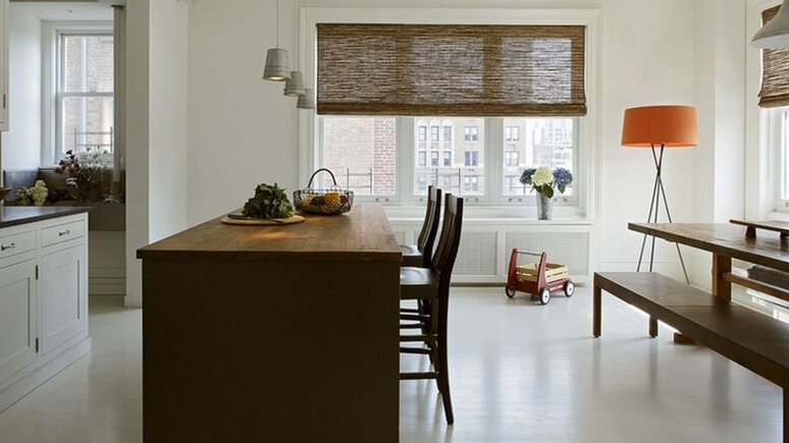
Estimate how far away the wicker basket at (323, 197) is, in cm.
381.4
